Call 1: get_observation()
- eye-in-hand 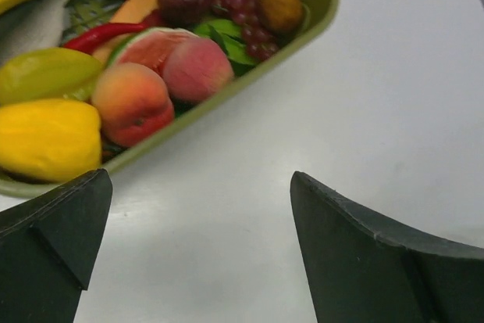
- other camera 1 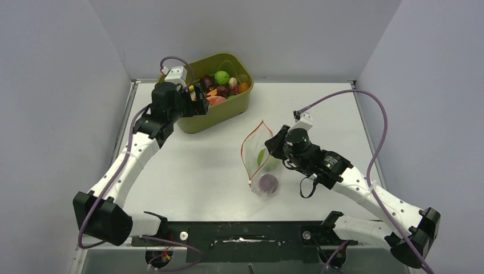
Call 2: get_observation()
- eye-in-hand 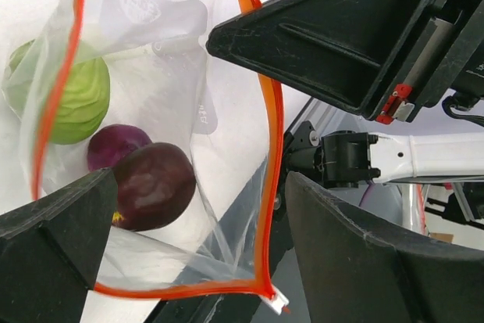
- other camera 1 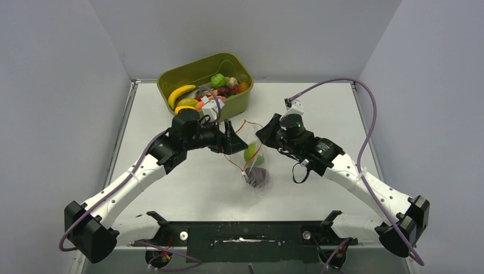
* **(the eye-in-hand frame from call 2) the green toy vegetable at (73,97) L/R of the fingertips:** left
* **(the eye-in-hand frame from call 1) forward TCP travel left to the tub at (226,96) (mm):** 119
